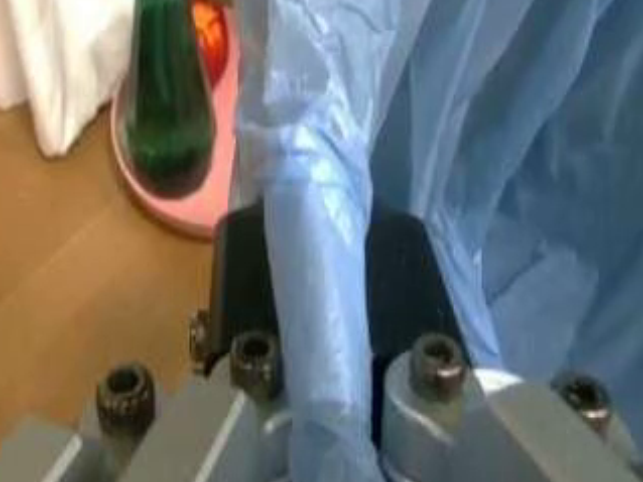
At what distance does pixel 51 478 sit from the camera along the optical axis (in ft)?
0.259

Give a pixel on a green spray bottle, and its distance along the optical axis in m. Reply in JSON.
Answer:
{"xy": [162, 69], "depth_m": 0.501}

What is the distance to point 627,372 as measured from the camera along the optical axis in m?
0.251

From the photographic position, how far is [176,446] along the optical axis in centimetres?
8.0

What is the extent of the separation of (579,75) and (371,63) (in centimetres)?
12.8

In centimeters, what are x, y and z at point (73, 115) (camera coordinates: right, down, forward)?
(-22.4, -8.5, 57.0)

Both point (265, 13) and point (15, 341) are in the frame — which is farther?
point (15, 341)

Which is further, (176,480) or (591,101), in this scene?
(591,101)

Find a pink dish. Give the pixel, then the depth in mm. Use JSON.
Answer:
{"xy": [198, 210], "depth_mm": 566}

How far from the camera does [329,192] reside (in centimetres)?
10.4

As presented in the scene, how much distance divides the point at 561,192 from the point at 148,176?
1.268 feet

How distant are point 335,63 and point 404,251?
0.033m

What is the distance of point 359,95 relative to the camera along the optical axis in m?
0.114

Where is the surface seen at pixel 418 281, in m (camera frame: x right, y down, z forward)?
(0.017, 0.005, 0.122)

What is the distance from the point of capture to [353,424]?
0.308 ft

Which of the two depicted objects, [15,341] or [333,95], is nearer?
[333,95]

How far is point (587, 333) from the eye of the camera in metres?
0.255

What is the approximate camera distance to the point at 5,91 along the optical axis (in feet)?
1.915

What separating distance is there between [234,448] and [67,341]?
1.516 feet
